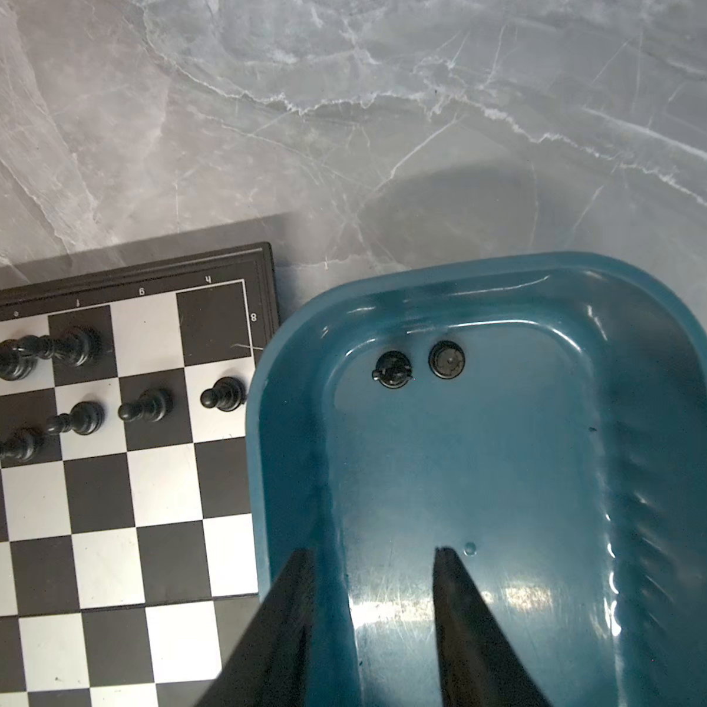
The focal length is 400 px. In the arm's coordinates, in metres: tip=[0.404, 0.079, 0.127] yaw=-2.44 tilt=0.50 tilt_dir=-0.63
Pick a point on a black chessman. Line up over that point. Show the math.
Black chessman: pixel (151, 406)
Where the gripper would land: (394, 452)
Offset right in the picture ≈ -0.114 m
Offset up in the picture ≈ 0.023 m
Picture right, in the arm's axes = (cos(yaw), sin(yaw)) = (cos(-2.44), sin(-2.44)) = (-0.764, -0.645)
Picture up, in the arm's axes = (-sin(yaw), cos(yaw)) = (0.645, -0.764)
Move = offset right × picture right + offset up × picture up = -0.114 × (-0.764, -0.645) + 0.023 × (0.645, -0.764) = (0.102, 0.056) m
Goal = tip + move = (0.404, 0.079) + (0.102, 0.056) = (0.506, 0.135) m
Distance to move = √(0.102² + 0.056²) = 0.116 m
Lined up before the move (within 0.02 m)? 0.116 ≥ 0.02, so no
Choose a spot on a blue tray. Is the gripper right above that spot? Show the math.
Blue tray: pixel (560, 462)
Where the gripper would land: (394, 452)
Offset right in the picture ≈ 0.081 m
Offset up in the picture ≈ -0.003 m
Picture right, in the arm's axes = (cos(yaw), sin(yaw)) = (cos(-2.44), sin(-2.44)) = (-0.764, -0.645)
Picture up, in the arm's axes = (-sin(yaw), cos(yaw)) = (0.645, -0.764)
Move = offset right × picture right + offset up × picture up = 0.081 × (-0.764, -0.645) + (-0.003) × (0.645, -0.764) = (-0.064, -0.050) m
Goal = tip + move = (0.404, 0.079) + (-0.064, -0.050) = (0.340, 0.029) m
Distance to move = √((-0.064)² + (-0.050)²) = 0.081 m
Lined up (within 0.02 m)? 0.081 ≥ 0.02, so no
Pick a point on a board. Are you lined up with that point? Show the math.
Board: pixel (53, 580)
Where the gripper would land: (394, 452)
Offset right in the picture ≈ -0.174 m
Offset up in the picture ≈ -0.062 m
Picture right, in the arm's axes = (cos(yaw), sin(yaw)) = (cos(-2.44), sin(-2.44)) = (-0.764, -0.645)
Picture up, in the arm's axes = (-sin(yaw), cos(yaw)) = (0.645, -0.764)
Move = offset right × picture right + offset up × picture up = -0.174 × (-0.764, -0.645) + (-0.062) × (0.645, -0.764) = (0.093, 0.160) m
Goal = tip + move = (0.404, 0.079) + (0.093, 0.160) = (0.497, 0.239) m
Distance to move = √(0.093² + 0.160²) = 0.185 m
Lined up (within 0.02 m)? 0.185 ≥ 0.02, so no
